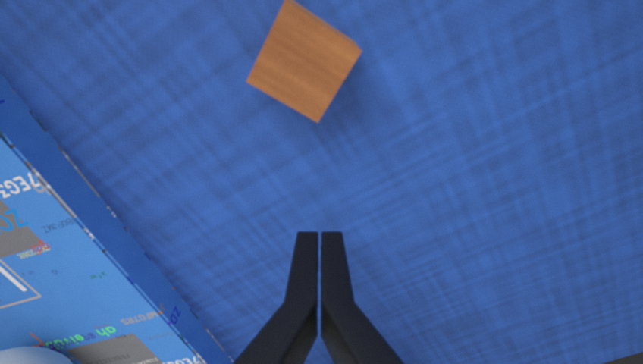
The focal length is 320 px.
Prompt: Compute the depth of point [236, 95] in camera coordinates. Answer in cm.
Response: 11.3

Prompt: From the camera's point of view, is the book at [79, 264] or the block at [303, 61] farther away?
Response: book

